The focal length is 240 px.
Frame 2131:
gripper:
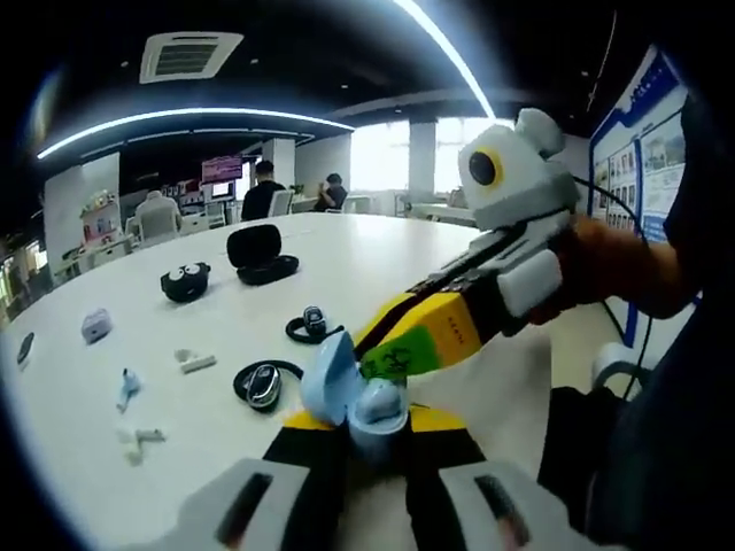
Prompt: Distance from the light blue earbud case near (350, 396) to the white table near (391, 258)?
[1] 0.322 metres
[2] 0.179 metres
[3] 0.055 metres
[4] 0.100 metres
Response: [1]

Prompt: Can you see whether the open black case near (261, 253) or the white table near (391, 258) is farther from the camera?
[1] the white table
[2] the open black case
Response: [1]

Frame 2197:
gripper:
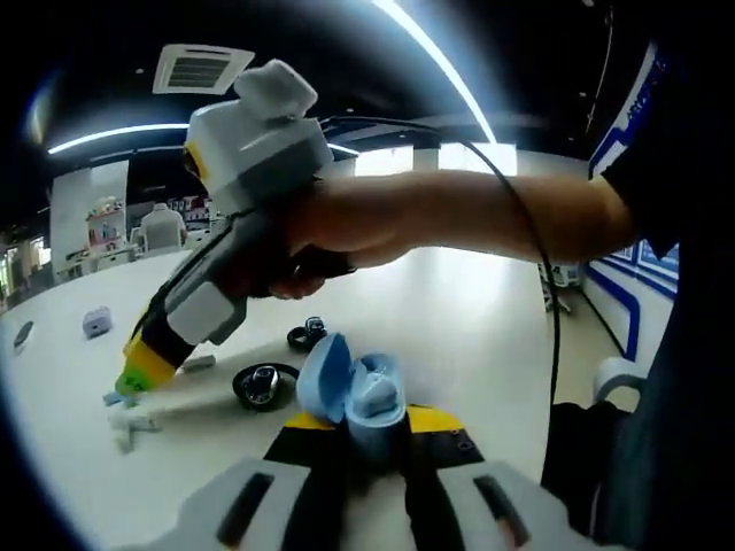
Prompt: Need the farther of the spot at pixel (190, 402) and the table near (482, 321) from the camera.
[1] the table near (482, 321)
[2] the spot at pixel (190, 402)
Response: [1]

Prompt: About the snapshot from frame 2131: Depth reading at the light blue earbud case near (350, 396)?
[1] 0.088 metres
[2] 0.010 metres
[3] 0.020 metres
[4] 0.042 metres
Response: [1]

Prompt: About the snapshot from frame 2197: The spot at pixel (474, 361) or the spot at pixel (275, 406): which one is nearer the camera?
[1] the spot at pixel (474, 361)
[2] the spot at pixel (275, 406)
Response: [2]

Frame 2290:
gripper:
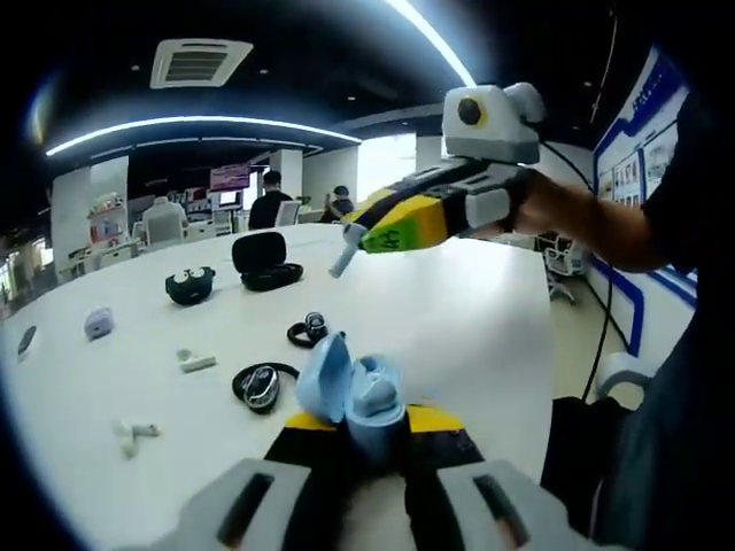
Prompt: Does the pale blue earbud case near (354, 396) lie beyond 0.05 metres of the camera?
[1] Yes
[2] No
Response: [1]

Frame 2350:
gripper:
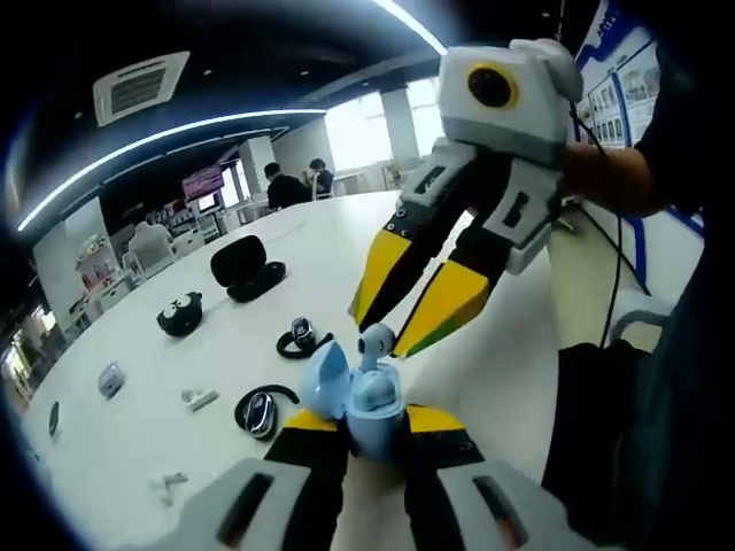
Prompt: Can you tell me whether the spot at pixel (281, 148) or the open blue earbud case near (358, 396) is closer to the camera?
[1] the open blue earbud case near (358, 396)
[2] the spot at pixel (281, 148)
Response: [1]

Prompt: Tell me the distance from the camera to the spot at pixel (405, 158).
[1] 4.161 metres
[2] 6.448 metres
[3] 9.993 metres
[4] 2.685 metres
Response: [1]

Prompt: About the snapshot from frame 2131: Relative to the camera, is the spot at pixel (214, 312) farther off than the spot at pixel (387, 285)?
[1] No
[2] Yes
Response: [1]

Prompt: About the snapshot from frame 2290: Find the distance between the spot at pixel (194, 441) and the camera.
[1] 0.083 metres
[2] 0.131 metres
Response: [1]

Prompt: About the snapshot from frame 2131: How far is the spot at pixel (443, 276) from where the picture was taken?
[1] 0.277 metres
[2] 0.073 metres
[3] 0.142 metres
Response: [3]

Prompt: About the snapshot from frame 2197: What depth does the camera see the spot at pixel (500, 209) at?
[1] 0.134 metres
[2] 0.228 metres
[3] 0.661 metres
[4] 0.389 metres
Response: [1]

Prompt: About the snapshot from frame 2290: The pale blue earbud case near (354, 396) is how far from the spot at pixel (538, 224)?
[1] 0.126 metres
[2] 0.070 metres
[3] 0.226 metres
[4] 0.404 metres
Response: [3]

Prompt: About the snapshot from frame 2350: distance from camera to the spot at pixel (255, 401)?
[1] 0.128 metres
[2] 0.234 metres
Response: [1]

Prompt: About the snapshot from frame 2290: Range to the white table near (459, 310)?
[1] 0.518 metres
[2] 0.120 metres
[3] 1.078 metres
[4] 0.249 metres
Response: [4]

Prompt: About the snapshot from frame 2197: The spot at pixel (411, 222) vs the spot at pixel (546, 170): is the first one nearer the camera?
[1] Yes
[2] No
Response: [1]

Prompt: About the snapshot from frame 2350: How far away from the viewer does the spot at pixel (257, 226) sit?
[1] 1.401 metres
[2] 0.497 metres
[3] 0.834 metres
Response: [3]

